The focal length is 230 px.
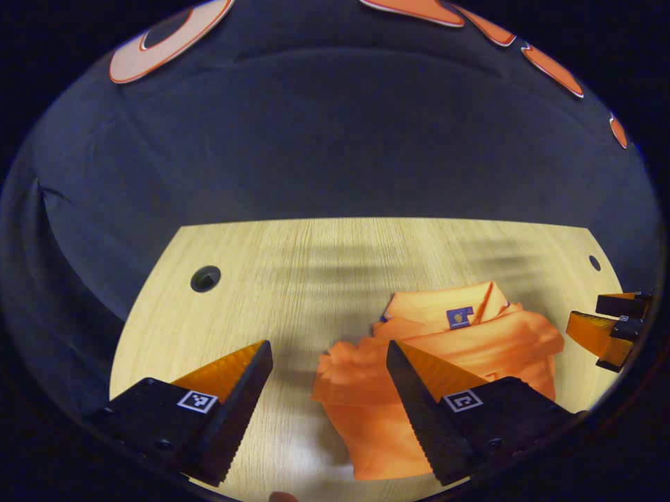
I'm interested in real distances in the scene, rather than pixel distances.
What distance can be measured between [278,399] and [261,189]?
37.8 cm

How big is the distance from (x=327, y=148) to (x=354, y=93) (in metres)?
0.109

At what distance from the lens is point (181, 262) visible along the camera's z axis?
0.387 m

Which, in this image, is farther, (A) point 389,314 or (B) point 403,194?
(B) point 403,194

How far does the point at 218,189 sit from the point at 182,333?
0.299 metres

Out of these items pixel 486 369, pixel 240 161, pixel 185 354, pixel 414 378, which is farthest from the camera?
pixel 240 161

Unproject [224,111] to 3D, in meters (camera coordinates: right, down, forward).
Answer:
(-0.159, -0.235, 0.237)

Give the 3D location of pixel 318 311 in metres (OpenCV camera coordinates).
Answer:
(-0.023, 0.097, 0.305)

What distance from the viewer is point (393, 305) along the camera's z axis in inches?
11.79

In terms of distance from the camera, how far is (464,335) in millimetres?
247

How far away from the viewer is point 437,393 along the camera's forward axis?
0.072 m

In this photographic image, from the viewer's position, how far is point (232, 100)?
223mm

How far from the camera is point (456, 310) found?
0.284m

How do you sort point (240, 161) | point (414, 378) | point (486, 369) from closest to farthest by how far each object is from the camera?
point (414, 378), point (486, 369), point (240, 161)

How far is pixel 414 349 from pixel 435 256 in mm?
276

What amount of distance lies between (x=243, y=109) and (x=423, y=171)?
304mm

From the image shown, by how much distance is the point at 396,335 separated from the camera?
0.265 metres

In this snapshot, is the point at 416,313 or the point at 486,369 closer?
the point at 486,369

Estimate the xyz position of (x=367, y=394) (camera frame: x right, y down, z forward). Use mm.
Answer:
(39, 187, 206)

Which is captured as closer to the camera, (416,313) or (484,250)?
(416,313)

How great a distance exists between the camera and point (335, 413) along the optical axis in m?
0.192

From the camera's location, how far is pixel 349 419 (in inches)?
7.22

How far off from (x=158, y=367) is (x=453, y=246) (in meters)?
0.571
